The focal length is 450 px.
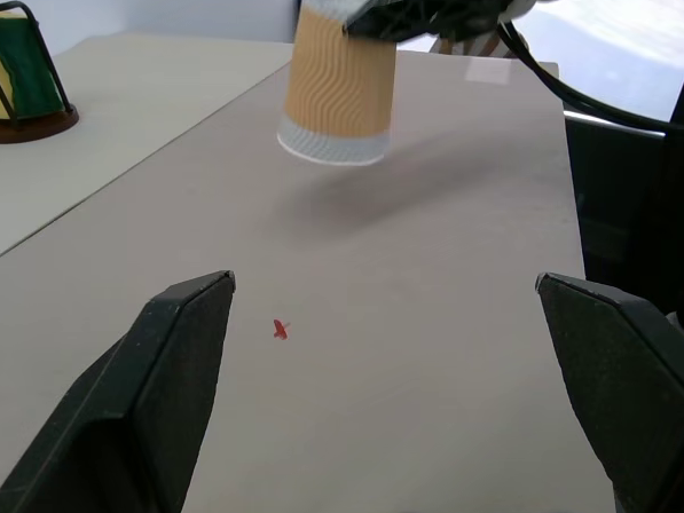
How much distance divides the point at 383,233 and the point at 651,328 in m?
0.27

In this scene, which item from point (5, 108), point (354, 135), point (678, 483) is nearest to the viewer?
point (678, 483)

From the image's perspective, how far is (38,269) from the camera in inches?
12.45

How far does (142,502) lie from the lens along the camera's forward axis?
0.07m

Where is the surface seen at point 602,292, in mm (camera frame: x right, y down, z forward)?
(46, 6, 79)

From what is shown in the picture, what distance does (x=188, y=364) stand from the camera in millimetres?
74

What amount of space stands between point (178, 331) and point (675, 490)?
0.247 feet

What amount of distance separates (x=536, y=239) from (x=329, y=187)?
17.1 centimetres

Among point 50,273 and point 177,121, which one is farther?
point 177,121

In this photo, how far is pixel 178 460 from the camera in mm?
70

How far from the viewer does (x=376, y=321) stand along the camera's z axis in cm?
26.6

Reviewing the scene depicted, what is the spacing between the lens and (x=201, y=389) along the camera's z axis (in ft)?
0.26

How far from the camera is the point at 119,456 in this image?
0.197 ft

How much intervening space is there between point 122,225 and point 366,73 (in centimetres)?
21.9

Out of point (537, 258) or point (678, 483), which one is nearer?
point (678, 483)

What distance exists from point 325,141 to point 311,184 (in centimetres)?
8.1

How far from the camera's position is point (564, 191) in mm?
381

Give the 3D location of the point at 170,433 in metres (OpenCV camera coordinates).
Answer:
(-0.025, 0.026, 0.068)

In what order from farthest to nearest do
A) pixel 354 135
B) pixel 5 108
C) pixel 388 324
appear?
1. pixel 5 108
2. pixel 354 135
3. pixel 388 324

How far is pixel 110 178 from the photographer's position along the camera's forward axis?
1.383ft

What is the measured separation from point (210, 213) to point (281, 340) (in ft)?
0.51

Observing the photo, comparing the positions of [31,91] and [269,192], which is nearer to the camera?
[269,192]

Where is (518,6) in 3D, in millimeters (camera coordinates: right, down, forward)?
(106, -150, 269)
